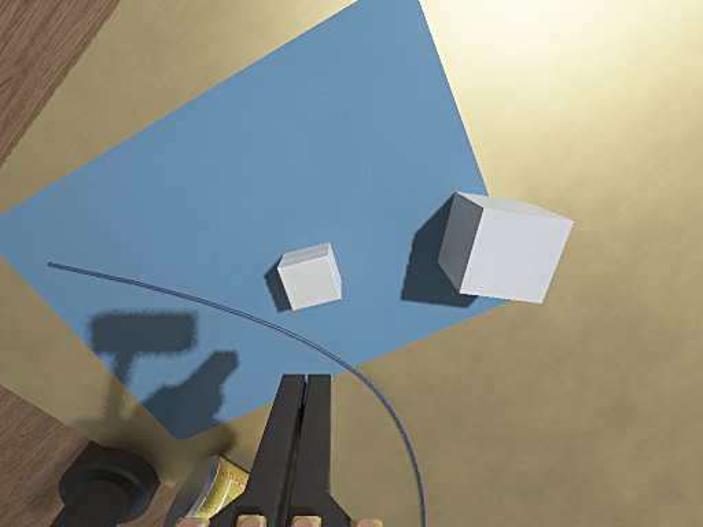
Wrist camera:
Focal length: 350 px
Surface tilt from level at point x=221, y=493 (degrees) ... 73°
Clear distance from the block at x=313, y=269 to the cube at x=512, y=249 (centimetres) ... 8 centimeters
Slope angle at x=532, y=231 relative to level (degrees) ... 0°
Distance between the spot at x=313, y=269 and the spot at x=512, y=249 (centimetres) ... 13 centimeters
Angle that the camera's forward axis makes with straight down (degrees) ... 22°
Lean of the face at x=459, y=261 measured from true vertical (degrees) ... 0°
